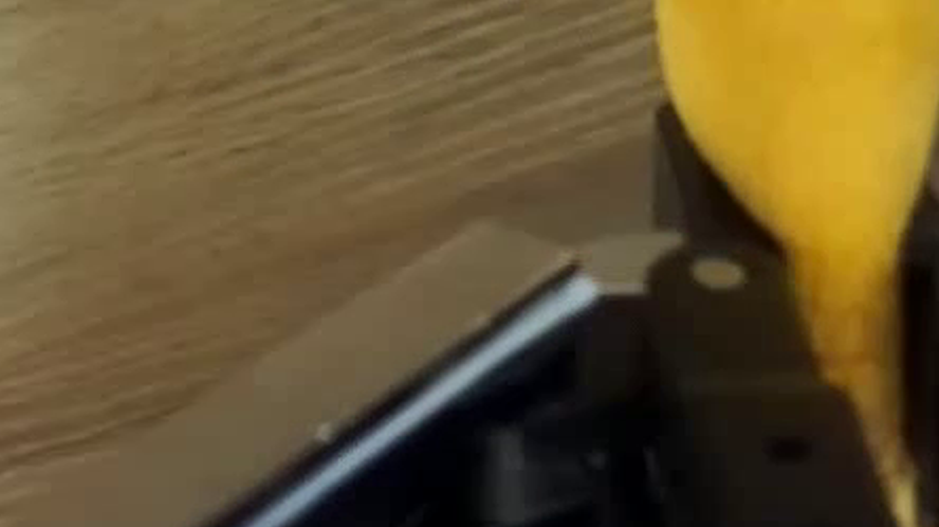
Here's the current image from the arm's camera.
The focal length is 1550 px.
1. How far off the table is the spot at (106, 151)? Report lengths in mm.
~0 millimetres
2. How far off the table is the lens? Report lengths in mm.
~243 millimetres
